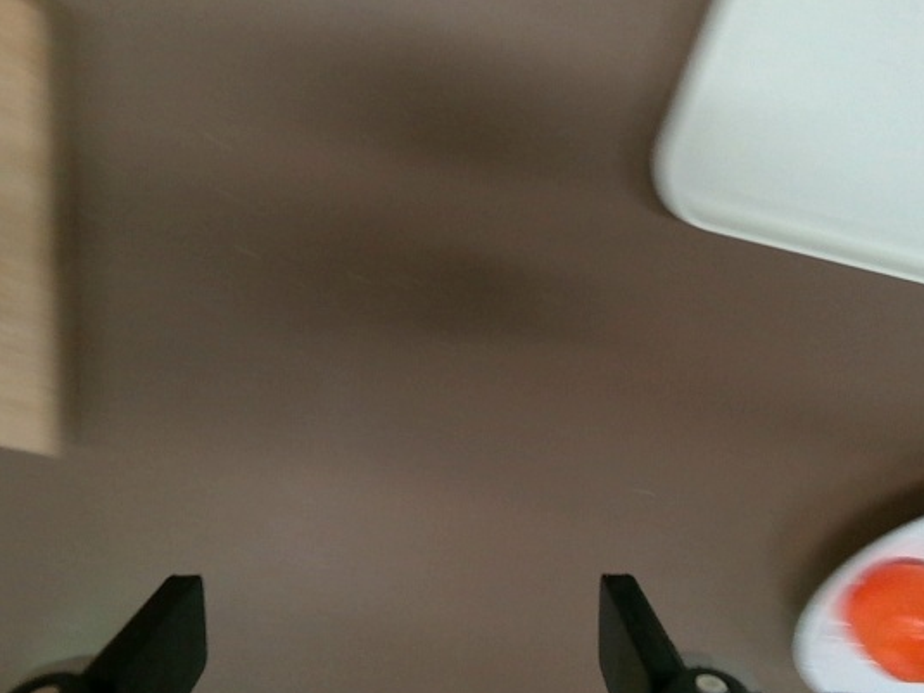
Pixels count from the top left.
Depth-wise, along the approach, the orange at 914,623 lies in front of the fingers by 24.0 cm.
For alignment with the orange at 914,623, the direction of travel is right.
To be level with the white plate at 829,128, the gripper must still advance 14.7 cm.
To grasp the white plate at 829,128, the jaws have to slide right.
